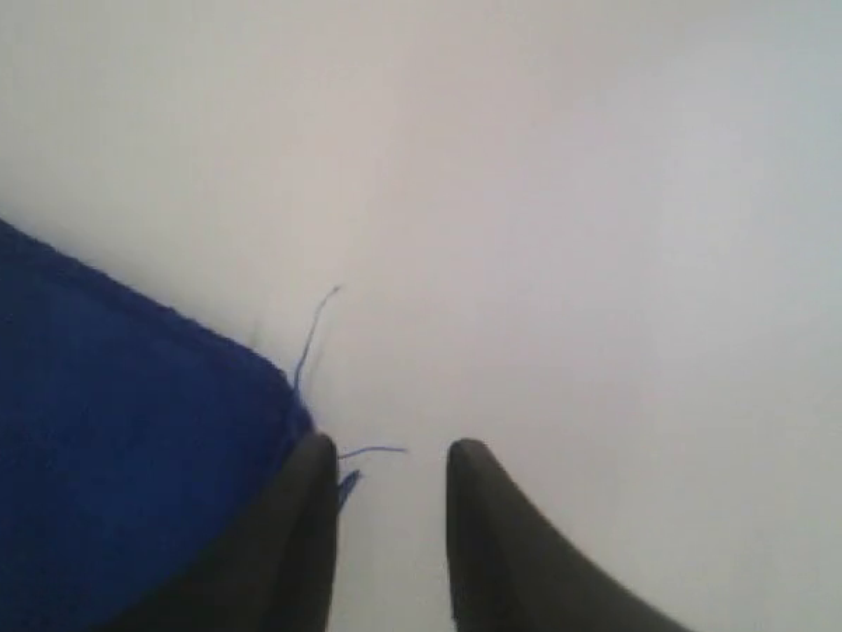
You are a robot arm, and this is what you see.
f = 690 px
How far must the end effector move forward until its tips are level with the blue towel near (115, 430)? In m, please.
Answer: 0.021 metres.
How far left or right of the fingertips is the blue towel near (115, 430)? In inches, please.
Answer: Around 2.2 inches left.
